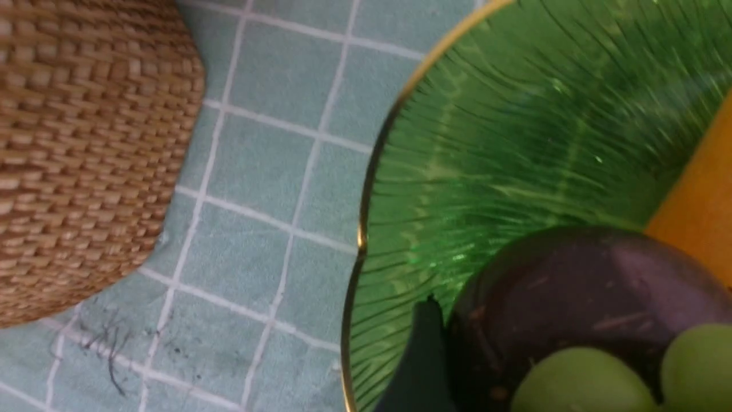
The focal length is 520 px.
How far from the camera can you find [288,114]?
0.22 m

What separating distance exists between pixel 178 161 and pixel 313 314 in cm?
8.6

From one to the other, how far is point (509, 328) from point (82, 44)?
15.9cm

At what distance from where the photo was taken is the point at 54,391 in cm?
25.3

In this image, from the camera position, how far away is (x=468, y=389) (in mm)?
99

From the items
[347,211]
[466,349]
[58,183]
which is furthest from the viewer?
[347,211]

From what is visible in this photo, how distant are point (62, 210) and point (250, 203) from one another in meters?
0.07

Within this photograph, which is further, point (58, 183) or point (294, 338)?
point (294, 338)

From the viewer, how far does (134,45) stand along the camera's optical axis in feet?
0.62

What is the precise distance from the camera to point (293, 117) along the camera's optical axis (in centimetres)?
22.1

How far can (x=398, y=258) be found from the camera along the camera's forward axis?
6.84 inches

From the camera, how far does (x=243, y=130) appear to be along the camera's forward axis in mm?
227

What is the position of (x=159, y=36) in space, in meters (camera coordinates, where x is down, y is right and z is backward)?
(-0.069, -0.084, -0.201)

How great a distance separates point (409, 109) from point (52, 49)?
0.361 ft

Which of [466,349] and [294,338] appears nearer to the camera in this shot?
[466,349]

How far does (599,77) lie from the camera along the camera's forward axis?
170 mm

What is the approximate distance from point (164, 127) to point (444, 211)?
0.375 feet

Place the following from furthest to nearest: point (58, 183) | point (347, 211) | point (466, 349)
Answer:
1. point (347, 211)
2. point (58, 183)
3. point (466, 349)

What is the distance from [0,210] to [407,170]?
4.67 inches

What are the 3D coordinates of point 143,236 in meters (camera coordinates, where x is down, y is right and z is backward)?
(0.008, -0.093, -0.209)

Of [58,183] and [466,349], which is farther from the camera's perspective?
[58,183]

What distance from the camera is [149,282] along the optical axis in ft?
0.78

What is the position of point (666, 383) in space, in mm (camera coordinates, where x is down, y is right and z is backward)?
(28, 48, -86)
